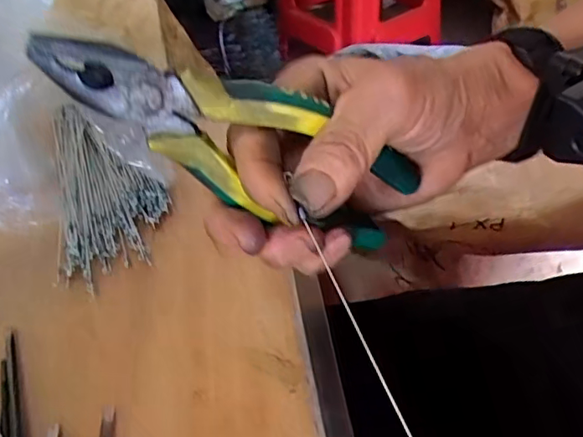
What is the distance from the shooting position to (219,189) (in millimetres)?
209

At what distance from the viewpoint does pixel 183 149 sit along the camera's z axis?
194 mm

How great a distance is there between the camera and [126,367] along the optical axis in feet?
0.875

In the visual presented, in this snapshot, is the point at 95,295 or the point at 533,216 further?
the point at 533,216

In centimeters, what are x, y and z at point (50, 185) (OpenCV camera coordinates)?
(-15.3, -2.1, 34.6)

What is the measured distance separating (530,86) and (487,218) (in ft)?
0.653

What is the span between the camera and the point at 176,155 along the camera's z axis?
196 millimetres

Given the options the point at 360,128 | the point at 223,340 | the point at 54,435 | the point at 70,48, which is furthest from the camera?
the point at 223,340

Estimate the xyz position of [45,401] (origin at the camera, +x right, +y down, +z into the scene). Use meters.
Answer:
(-0.115, 0.086, 0.256)

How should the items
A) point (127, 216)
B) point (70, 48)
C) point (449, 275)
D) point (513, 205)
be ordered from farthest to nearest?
point (449, 275) → point (513, 205) → point (127, 216) → point (70, 48)

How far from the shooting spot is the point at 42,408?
25.3 centimetres

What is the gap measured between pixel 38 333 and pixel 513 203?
35.6 cm

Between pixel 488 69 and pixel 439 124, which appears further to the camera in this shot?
pixel 488 69

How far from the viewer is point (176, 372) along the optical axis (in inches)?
10.38

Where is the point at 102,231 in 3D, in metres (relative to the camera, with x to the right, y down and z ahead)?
(-0.113, 0.008, 0.328)

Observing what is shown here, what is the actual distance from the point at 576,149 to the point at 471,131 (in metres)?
0.047

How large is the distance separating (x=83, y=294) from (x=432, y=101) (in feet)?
0.685

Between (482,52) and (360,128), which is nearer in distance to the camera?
(360,128)

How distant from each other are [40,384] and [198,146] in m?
0.153

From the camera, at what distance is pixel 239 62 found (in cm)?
156.6

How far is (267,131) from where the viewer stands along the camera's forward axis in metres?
0.203

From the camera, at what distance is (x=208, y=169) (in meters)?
0.202

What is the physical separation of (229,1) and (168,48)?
5.326 ft
